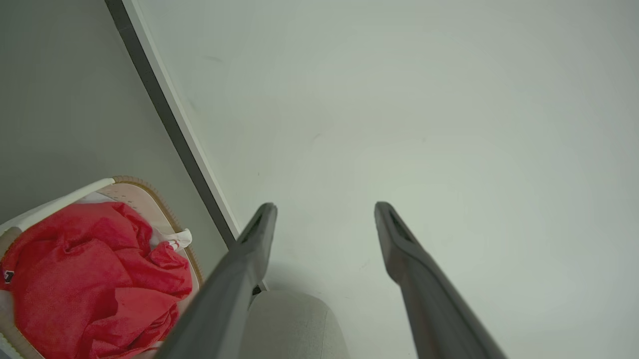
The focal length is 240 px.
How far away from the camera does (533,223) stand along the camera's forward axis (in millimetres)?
608

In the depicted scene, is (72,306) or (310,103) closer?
(72,306)

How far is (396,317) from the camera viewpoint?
34.58 inches

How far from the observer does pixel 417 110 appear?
520 millimetres

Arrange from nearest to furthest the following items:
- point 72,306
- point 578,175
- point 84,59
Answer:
point 72,306
point 84,59
point 578,175

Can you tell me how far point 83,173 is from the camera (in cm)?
41.4

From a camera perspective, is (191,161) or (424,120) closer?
(424,120)

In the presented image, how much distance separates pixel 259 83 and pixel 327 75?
0.491 feet

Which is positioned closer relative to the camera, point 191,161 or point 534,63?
point 534,63

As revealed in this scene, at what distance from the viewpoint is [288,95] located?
53.7cm

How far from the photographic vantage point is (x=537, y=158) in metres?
0.530

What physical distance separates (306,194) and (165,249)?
0.357 m

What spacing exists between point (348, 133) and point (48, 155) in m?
0.542

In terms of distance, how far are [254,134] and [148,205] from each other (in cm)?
28.2

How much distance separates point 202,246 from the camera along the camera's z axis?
692mm

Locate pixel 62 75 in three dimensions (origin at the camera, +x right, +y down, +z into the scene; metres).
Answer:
(-0.445, -0.200, 0.395)

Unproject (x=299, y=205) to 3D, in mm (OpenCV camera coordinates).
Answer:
(-57, 44, 684)

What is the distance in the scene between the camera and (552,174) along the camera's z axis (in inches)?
21.29

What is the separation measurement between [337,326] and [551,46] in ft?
2.680

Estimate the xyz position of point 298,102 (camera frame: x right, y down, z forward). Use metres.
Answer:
(-0.047, -0.196, 0.542)

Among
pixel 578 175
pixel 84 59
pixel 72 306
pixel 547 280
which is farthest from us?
pixel 547 280

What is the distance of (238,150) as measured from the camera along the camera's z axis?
620mm

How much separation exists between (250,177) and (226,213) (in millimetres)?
150
